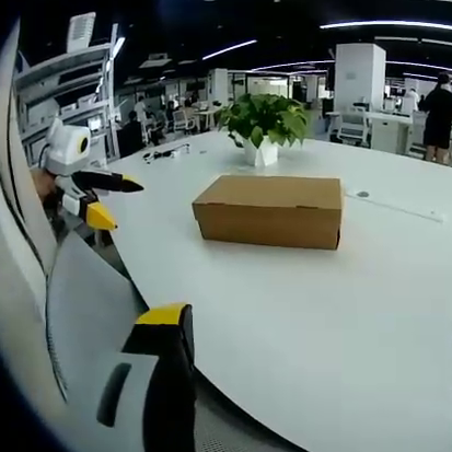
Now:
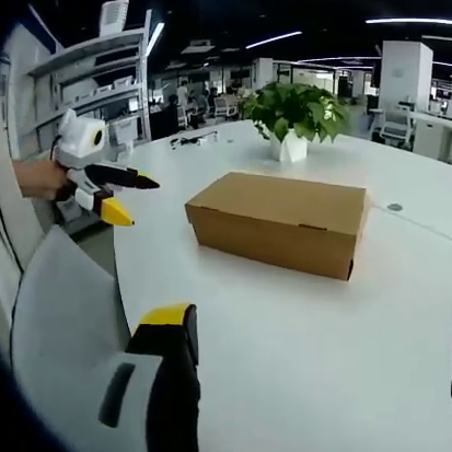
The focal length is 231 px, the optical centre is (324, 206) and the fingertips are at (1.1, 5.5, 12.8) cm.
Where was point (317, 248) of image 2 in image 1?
[308, 225]
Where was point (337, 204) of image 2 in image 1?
[321, 190]
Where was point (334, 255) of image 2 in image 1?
[323, 229]
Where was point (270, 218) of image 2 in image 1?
[269, 205]
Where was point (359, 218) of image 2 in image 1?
[340, 198]
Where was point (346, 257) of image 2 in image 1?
[334, 229]
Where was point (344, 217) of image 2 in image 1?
[329, 199]
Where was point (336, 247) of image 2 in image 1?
[325, 222]
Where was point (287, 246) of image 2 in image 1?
[281, 228]
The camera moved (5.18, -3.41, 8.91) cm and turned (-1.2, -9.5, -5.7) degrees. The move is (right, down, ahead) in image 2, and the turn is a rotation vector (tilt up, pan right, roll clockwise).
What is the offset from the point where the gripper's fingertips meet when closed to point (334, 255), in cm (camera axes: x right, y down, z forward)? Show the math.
Same point in image 1: (323, 229)
Lens distortion: small
Corrected for the turn = (323, 229) rotated by (1.2, 9.5, 5.7) degrees = (359, 226)
Shift in y = 226 − 255 = -29 px
Pixels from centre = 226 − 206 = 20 px
Depth = (focal length × move down − pixels from centre × move ahead) ÷ shift = (231 × (-3.41) − 20 × 8.91) ÷ (-29) = (-787.71 − 178.2) ÷ (-29) = -965.91 ÷ (-29) = 33.3 cm
Right of the camera = (x − centre x) × depth ÷ focal length = (334 − 324) × 33.3 ÷ 231 = 1.4 cm
Down from the camera = (y − centre y) × depth ÷ focal length = (255 − 206) × 33.3 ÷ 231 = 7.1 cm
Offset = (right, down, depth) − fingertips = (1.4, 7.1, 33.3) − (1.1, 5.5, 12.8) = (0.3, 1.6, 20.5) cm
Would closing now pinch that exact spot? no
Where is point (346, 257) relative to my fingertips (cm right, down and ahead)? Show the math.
Same point in image 1: (334, 229)
Lens distortion: small
Corrected for the turn = (334, 229) rotated by (1.2, 9.5, 5.7) degrees = (371, 227)
Shift in y = 227 − 257 = -30 px
Pixels from centre = 227 − 206 = 21 px
Depth = (focal length × move down − pixels from centre × move ahead) ÷ shift = (231 × (-3.41) − 21 × 8.91) ÷ (-30) = (-787.71 − 187.11) ÷ (-30) = -974.82 ÷ (-30) = 32.5 cm
Right of the camera ≈ 3.1 cm
Down from the camera ≈ 7.4 cm
Offset = (right, down, depth) − fingertips = (3.1, 7.4, 32.5) − (1.1, 5.5, 12.8) = (2.0, 1.9, 19.7) cm
Would closing now pinch that exact spot? no
